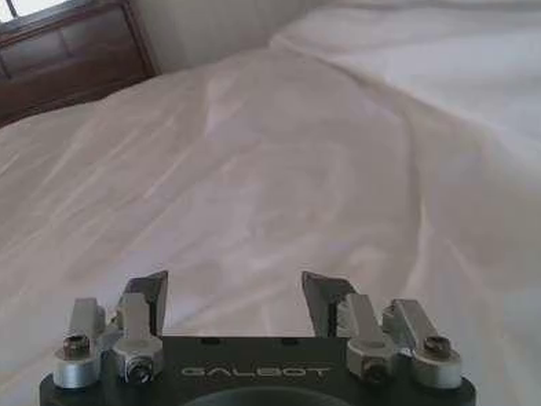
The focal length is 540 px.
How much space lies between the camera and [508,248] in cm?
35.6

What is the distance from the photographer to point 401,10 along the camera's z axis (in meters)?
0.802

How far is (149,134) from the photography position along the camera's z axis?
871 mm

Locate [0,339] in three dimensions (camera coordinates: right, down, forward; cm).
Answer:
(-21.7, 11.1, 42.1)

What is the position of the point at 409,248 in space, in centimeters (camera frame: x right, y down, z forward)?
(9.5, 3.1, 39.0)

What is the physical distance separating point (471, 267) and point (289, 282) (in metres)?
0.124

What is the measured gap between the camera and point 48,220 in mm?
631

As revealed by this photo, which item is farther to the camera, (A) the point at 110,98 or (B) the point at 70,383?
(A) the point at 110,98

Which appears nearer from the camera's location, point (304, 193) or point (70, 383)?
point (70, 383)

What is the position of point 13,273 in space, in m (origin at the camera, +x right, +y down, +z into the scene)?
(-0.259, 0.071, 0.524)

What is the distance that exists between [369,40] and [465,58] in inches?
11.08

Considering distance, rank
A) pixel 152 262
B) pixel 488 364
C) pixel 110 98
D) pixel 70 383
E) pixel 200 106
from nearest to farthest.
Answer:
pixel 70 383, pixel 488 364, pixel 152 262, pixel 200 106, pixel 110 98

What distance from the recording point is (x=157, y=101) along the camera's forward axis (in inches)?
43.52

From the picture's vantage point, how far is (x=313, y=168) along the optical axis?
0.568 metres

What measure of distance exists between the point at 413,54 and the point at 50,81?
2461 mm

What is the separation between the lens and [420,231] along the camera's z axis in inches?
15.68

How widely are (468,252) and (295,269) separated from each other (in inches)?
4.87

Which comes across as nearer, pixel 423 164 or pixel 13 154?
pixel 423 164

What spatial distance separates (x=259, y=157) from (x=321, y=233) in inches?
8.16

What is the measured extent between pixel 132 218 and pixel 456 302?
35.9 cm

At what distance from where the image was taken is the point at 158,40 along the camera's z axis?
3.158 meters

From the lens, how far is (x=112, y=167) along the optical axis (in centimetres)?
76.2

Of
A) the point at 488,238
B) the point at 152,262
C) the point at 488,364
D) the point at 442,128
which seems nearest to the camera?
the point at 488,364
